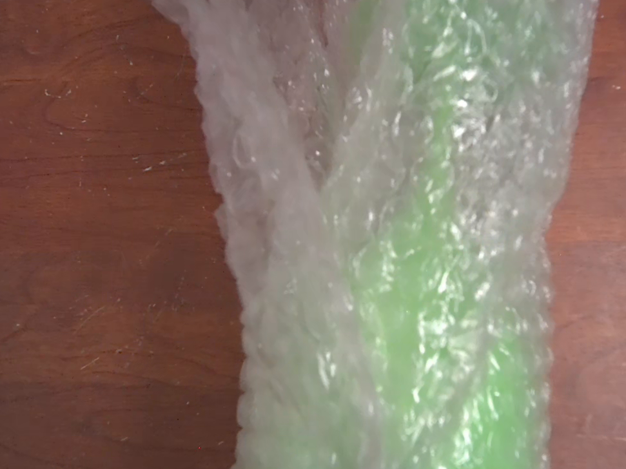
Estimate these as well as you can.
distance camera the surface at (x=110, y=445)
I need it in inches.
8.1 in
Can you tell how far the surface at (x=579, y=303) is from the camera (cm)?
15.3 cm
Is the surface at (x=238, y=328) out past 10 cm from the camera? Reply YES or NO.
YES
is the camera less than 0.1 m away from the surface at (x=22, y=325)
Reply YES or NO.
NO
